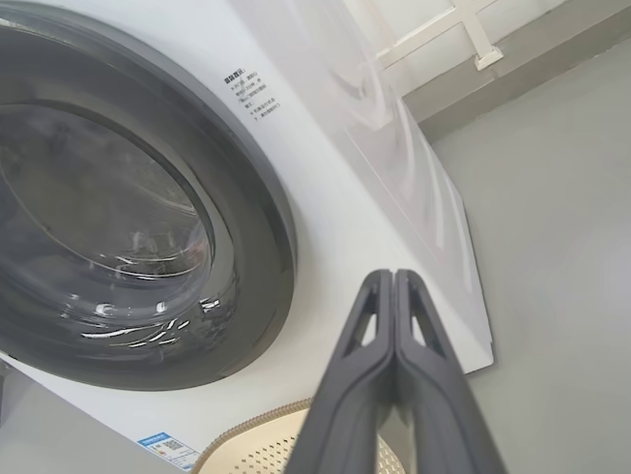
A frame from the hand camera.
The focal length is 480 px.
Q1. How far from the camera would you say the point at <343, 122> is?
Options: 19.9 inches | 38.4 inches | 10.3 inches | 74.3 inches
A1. 19.9 inches

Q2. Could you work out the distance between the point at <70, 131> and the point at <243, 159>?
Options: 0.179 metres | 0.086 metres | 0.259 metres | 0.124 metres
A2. 0.179 metres

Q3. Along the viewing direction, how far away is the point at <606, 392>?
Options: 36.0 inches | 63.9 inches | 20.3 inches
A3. 20.3 inches

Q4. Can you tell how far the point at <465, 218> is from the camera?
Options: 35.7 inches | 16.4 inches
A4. 35.7 inches

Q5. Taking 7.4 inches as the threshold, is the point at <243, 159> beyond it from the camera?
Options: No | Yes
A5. Yes

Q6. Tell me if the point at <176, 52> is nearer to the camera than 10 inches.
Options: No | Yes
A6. No

